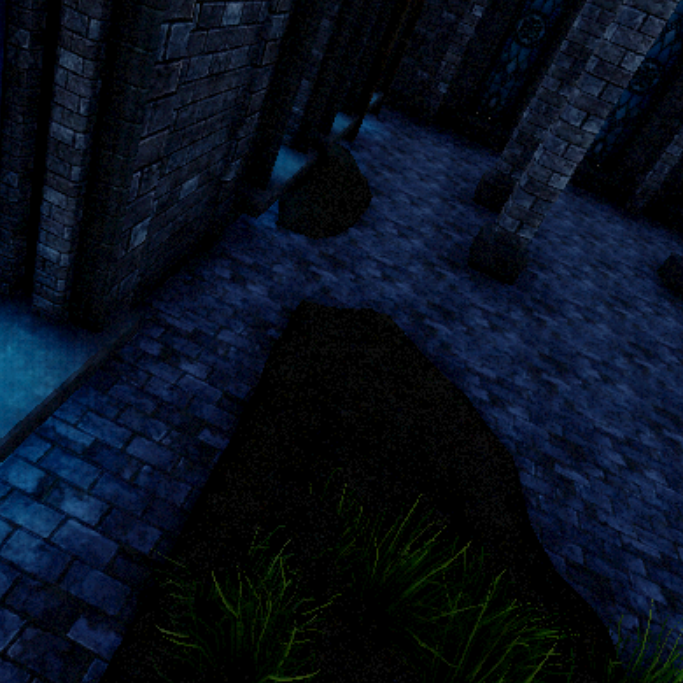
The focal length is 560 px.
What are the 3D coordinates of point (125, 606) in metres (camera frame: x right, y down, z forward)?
(-1.20, 1.43, 3.20)

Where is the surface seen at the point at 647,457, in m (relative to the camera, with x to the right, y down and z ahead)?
(3.20, 1.18, 6.26)

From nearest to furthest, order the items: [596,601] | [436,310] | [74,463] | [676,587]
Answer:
[74,463]
[596,601]
[676,587]
[436,310]

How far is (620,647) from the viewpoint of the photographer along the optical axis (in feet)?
14.1

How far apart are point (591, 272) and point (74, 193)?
9.31 m

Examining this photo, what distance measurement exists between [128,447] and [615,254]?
10660 mm

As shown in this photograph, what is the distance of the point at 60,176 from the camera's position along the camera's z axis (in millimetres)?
2990

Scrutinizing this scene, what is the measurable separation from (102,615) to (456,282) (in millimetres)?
5977

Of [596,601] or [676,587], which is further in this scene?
[676,587]

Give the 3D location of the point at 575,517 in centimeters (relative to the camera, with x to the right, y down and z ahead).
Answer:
(199, 147, 513)

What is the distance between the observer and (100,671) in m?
2.94

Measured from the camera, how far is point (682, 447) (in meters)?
6.69

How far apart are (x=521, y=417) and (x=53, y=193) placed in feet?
15.7

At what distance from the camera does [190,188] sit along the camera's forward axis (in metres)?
4.86

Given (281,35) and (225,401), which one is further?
(281,35)

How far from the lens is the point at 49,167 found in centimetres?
297

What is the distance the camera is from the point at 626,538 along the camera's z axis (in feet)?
17.0

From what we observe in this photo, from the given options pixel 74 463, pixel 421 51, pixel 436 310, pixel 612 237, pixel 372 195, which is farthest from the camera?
pixel 421 51

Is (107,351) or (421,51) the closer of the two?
(107,351)

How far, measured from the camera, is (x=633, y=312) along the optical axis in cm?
939

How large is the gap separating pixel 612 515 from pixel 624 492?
43 centimetres

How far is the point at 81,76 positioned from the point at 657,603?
5.46 metres

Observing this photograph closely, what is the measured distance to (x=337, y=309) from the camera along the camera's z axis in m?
6.15
